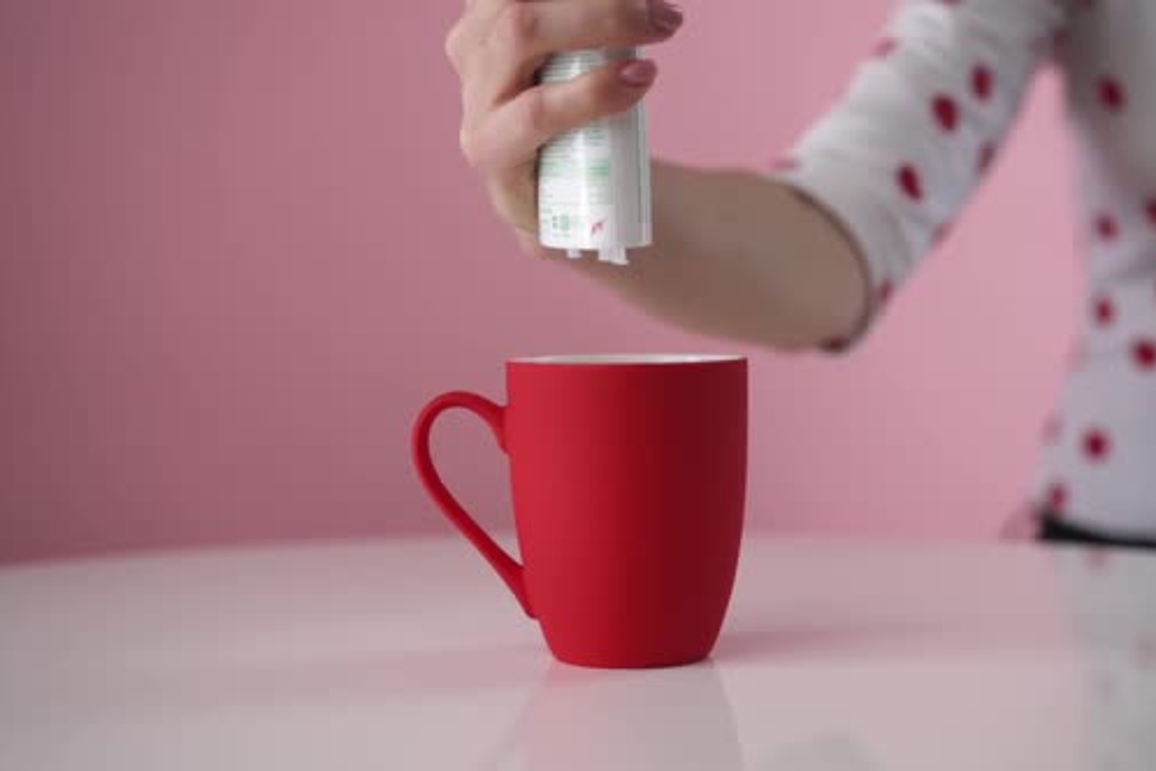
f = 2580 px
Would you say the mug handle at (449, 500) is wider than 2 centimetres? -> Yep
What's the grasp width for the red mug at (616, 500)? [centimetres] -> 10.0
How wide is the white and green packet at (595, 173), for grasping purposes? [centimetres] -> 3.7
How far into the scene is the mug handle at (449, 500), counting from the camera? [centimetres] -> 93.3
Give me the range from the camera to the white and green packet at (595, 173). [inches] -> 34.7
